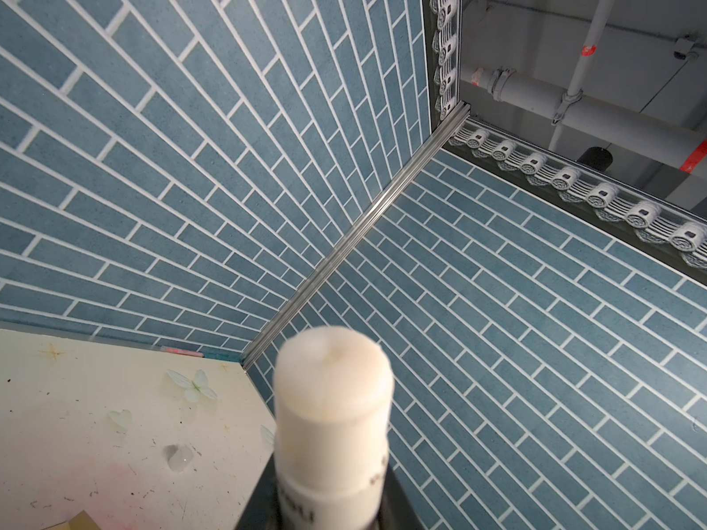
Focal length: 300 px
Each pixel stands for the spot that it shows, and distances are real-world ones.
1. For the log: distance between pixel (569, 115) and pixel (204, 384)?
Pixel (569, 115) and pixel (204, 384) are 251.6cm apart.
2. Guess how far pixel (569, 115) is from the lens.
From the viewpoint of this photo, pixel (569, 115) is 211.0cm away.
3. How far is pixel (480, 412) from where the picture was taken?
From where the picture was taken, pixel (480, 412) is about 65.5cm away.
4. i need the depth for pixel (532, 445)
From the lens, pixel (532, 445) is about 61.2cm away.
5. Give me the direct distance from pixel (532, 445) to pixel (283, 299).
The vector from pixel (532, 445) to pixel (283, 299) has a length of 65.9cm.
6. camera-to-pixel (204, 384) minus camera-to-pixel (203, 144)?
Measured from the camera, pixel (204, 384) sits behind pixel (203, 144) by 15.0cm.
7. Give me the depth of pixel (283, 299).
Pixel (283, 299) lies at roughly 84.1cm from the camera.
